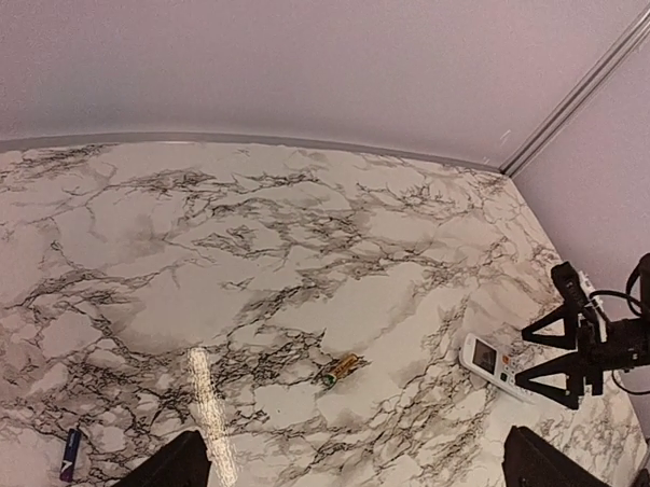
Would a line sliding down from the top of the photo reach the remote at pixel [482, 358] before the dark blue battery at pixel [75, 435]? yes
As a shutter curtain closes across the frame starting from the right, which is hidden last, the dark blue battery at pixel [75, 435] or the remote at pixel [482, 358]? the dark blue battery
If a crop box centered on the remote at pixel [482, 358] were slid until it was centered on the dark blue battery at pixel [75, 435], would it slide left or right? left
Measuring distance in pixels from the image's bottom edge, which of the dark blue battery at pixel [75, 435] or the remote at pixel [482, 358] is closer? the dark blue battery
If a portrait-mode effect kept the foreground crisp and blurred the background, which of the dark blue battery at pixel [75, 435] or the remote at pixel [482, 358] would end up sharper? the dark blue battery
